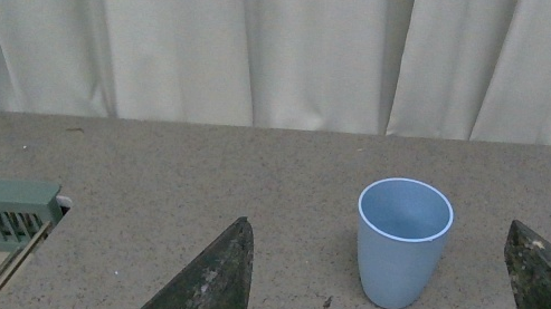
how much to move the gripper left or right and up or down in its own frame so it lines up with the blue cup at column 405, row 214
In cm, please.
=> Aligning the claw with the blue cup at column 405, row 214 in the gripper frame takes 6.0 cm right and 19.4 cm down.
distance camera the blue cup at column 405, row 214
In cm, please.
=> The camera is 42.3 cm from the blue cup at column 405, row 214.
